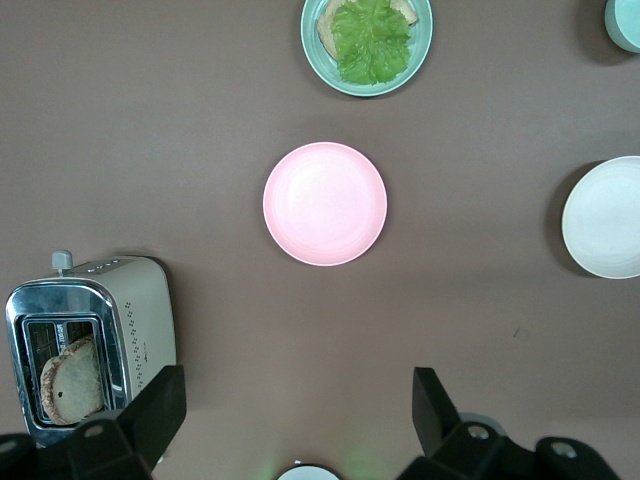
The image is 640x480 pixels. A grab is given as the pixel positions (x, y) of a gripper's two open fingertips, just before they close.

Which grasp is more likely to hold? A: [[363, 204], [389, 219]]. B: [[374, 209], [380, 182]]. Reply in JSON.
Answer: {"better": "A", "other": "too_narrow"}

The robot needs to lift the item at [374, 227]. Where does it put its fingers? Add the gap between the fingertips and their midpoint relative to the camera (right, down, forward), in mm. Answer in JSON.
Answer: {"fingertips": [[327, 235], [334, 274]], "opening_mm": 67, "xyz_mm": [13, 18, 652]}

